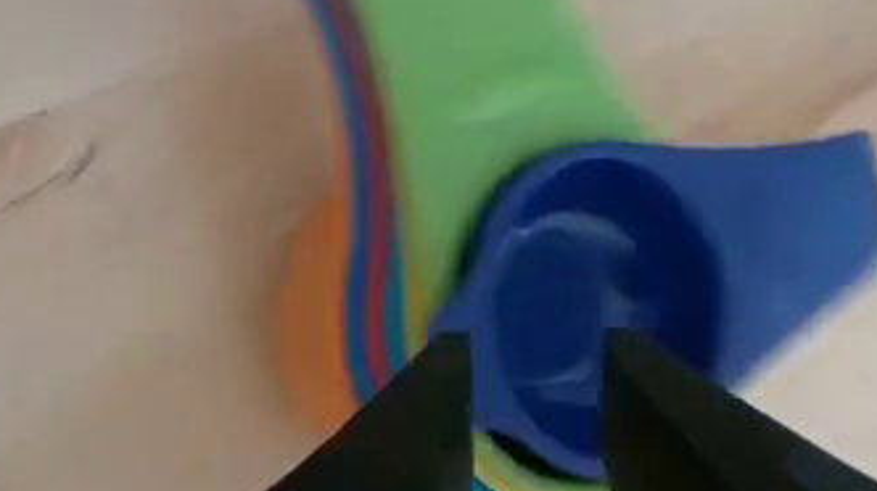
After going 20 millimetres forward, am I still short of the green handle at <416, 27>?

Yes

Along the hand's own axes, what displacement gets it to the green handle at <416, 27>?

1.8 centimetres left, 3.5 centimetres up, 4.5 centimetres forward

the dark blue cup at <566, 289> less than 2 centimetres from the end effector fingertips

No

